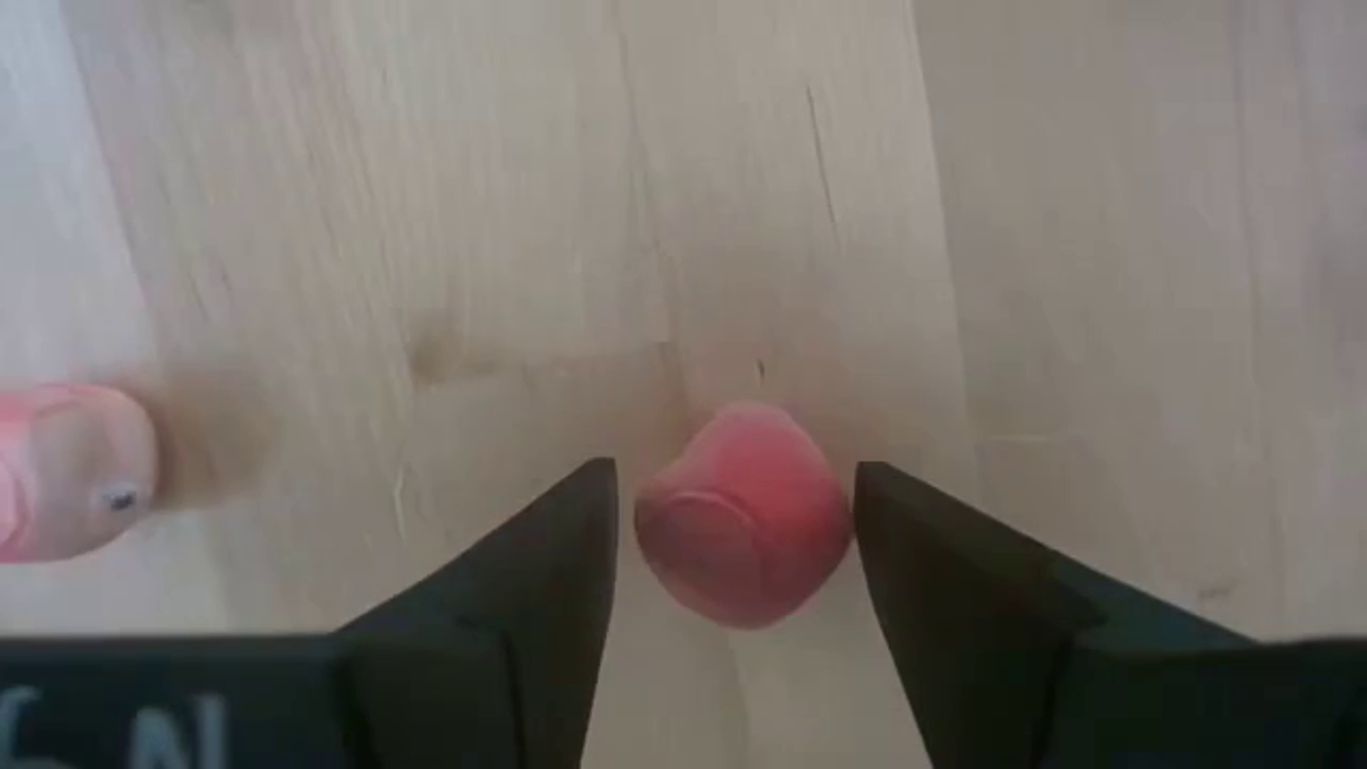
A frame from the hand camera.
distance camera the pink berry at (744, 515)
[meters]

~0.098 m

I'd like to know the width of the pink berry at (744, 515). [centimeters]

~3.2 cm

